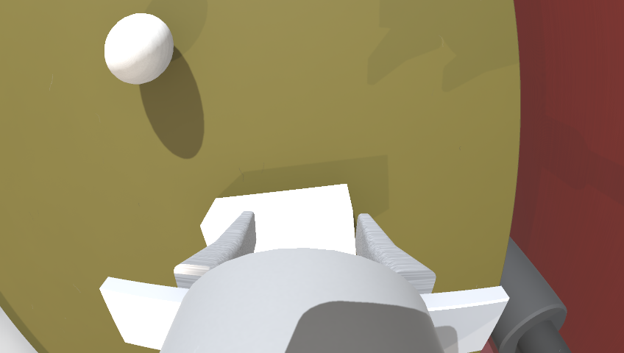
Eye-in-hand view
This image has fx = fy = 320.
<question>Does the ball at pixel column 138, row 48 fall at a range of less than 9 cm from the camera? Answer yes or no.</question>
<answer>no</answer>
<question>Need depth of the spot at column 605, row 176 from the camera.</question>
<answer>around 38.0 cm</answer>
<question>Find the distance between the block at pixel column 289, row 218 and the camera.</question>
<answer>around 17.0 cm</answer>
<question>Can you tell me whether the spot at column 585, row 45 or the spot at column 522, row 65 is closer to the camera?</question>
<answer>the spot at column 585, row 45</answer>
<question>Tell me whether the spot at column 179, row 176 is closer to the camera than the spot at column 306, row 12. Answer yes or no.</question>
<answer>no</answer>
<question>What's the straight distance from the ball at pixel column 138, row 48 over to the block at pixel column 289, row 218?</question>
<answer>around 11.9 cm</answer>
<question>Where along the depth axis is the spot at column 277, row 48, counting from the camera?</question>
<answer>around 16.6 cm</answer>
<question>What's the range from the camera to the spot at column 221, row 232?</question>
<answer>around 17.4 cm</answer>
